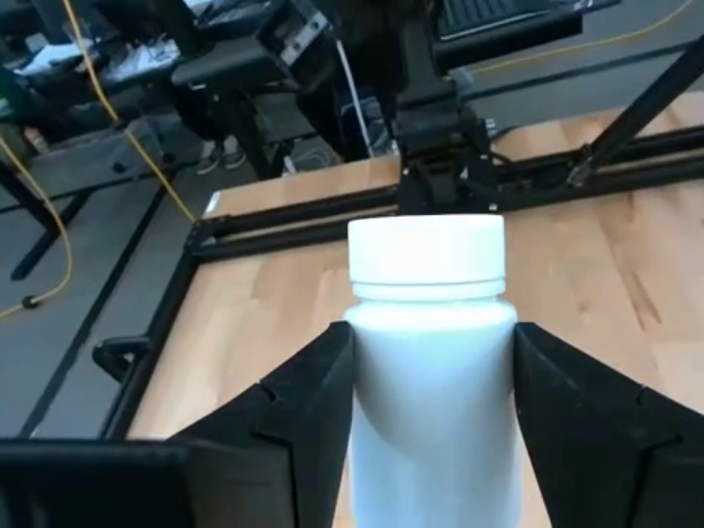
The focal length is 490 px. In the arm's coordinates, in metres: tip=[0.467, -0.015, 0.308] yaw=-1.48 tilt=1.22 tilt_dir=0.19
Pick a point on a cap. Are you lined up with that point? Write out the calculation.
Cap: pixel (424, 250)
Spot straight below the gripper: (417, 347)
Error right in the picture ≈ 0.007 m
Error up in the picture ≈ 0.007 m
Picture right, in the arm's axes = (cos(yaw), sin(yaw)) = (cos(-1.48), sin(-1.48)) = (0.091, -0.996)
Picture up, in the arm's axes = (-sin(yaw), cos(yaw)) = (0.996, 0.091)
Move = error right × picture right + error up × picture up = 0.007 × (0.091, -0.996) + 0.007 × (0.996, 0.091) = (0.008, -0.006) m
Goal = tip + move = (0.467, -0.015) + (0.008, -0.006) = (0.475, -0.021) m
Length of the move = √(0.008² + (-0.006)²) = 0.010 m
Lined up (within 0.02 m)? 0.010 < 0.02, so yes
